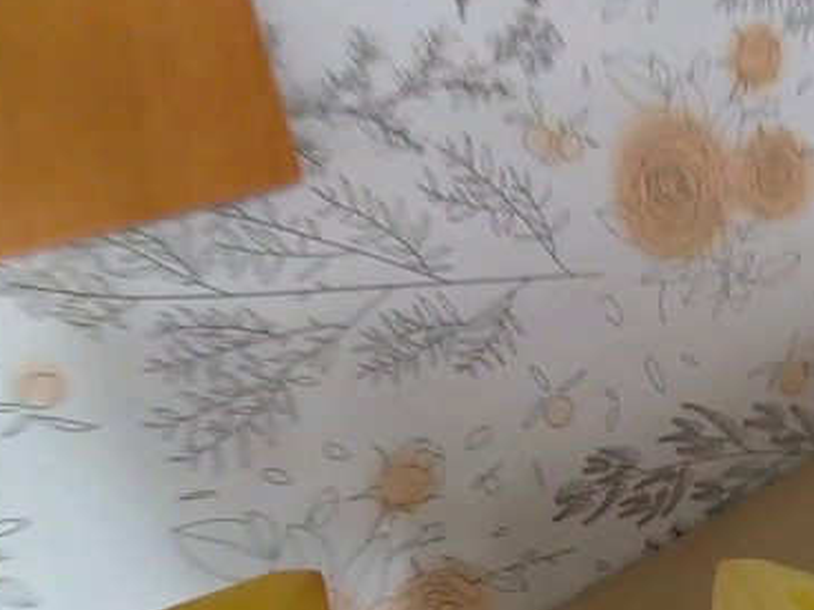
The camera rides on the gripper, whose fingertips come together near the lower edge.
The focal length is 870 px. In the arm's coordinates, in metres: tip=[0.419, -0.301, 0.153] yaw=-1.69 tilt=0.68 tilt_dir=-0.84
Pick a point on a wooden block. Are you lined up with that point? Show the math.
Wooden block: pixel (1, 3)
Where the gripper would land if it went straight down: (263, 455)
Offset right in the image ≈ -0.056 m
Offset up in the image ≈ 0.097 m
Image right, in the arm's axes = (cos(yaw), sin(yaw)) = (cos(-1.69), sin(-1.69)) = (-0.119, -0.993)
Image up, in the arm's axes = (-sin(yaw), cos(yaw)) = (0.993, -0.119)
Move = offset right * image right + offset up * image up = -0.056 * (-0.119, -0.993) + 0.097 * (0.993, -0.119) = (0.103, 0.044) m
Goal = tip + move = (0.419, -0.301) + (0.103, 0.044) = (0.522, -0.257) m
Length of the move = sqrt(0.103^2 + 0.044^2) = 0.112 m
Lined up (within 0.02 m)? 0.112 >= 0.02, so no
